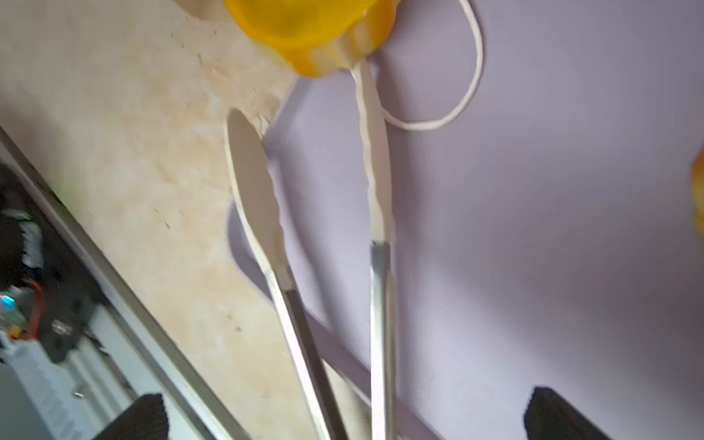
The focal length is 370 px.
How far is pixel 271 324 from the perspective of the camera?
0.235 meters

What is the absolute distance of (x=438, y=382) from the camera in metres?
0.194

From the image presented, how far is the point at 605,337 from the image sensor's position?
0.169 metres

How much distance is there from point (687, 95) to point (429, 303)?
0.141m

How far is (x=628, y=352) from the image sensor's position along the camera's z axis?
0.166 meters

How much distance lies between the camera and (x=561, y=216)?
6.95 inches

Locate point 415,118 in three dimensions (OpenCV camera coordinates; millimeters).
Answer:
(34, -52, 204)

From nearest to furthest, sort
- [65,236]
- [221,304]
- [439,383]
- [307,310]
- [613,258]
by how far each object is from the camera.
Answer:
1. [613,258]
2. [439,383]
3. [307,310]
4. [221,304]
5. [65,236]

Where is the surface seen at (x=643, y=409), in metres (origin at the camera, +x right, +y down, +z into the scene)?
(0.122, 0.074, 0.163)

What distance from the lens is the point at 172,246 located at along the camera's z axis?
0.269 metres

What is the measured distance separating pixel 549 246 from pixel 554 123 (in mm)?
55

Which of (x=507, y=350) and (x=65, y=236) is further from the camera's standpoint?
(x=65, y=236)

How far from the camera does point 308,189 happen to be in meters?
0.227

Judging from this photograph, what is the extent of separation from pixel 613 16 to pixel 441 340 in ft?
0.537

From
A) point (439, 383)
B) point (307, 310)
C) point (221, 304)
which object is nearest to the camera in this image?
point (439, 383)

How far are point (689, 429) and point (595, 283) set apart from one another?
0.061 m

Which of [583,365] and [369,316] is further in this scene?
[369,316]

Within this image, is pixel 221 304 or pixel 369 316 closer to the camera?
pixel 369 316

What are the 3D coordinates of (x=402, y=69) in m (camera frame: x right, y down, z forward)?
(0.028, -0.079, 0.207)

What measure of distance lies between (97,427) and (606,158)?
37.1cm

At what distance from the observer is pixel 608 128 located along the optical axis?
0.561ft

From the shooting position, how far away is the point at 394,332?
19.1 centimetres

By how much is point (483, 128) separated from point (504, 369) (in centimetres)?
11.0
